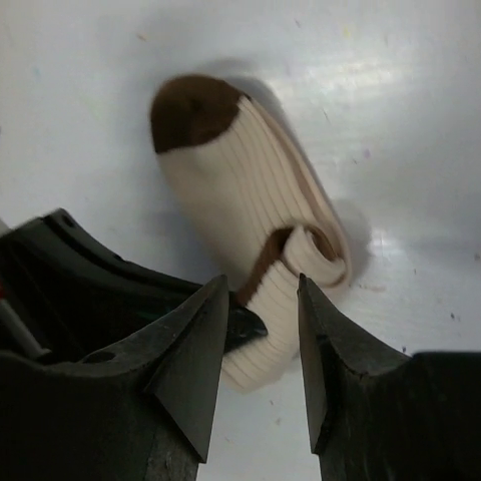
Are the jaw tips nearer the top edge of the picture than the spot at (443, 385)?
Yes.
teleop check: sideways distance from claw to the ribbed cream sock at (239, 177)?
1.4 cm left.
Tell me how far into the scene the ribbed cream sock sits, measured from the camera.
20.9 cm.
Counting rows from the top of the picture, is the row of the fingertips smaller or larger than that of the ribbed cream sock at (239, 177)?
Larger.
